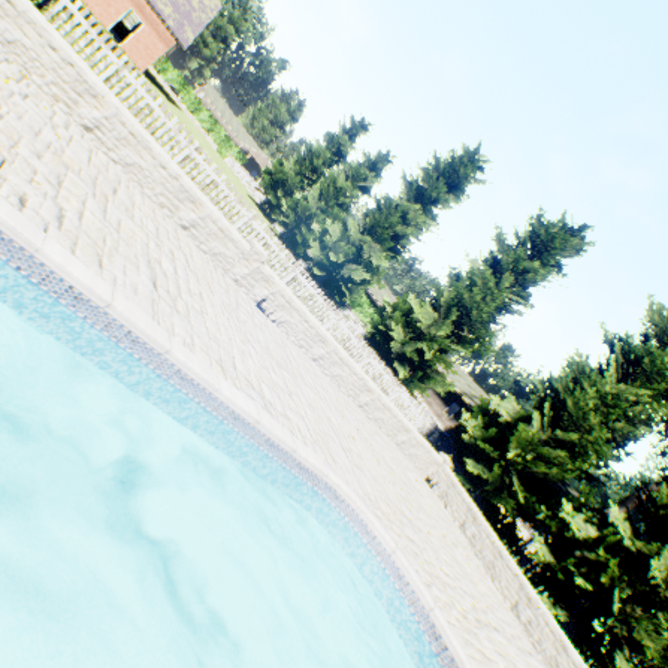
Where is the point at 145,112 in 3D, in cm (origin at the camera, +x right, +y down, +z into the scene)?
(-462, -543, 1098)

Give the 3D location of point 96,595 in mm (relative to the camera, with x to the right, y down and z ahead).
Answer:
(-2781, 3010, 5709)

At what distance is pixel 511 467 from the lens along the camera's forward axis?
19343mm

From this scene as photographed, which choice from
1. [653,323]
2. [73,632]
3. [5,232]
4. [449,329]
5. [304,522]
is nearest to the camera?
[5,232]

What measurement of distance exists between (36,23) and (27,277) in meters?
5.33

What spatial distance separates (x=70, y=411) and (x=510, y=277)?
19.4 m

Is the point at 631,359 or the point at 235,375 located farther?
the point at 631,359

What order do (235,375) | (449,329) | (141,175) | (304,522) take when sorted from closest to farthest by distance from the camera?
1. (235,375)
2. (304,522)
3. (141,175)
4. (449,329)

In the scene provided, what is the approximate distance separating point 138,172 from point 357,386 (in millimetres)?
8191

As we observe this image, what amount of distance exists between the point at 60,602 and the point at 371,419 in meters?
10.4

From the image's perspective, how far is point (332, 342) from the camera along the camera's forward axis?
41.4 feet

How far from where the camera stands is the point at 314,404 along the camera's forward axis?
9802 millimetres

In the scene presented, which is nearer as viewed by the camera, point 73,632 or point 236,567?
point 73,632

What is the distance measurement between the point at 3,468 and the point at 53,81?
241 inches

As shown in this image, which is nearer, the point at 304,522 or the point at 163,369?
the point at 163,369

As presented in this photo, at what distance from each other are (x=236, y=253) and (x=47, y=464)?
586 cm

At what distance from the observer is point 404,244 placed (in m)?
29.7

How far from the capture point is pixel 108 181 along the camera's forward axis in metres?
7.33

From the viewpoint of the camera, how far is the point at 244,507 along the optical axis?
722 cm

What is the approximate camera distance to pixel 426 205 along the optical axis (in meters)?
29.8

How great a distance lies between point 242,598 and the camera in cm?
811

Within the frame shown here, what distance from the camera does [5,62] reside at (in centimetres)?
666

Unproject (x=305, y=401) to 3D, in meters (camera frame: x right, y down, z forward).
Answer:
(-0.57, 1.24, 9.30)
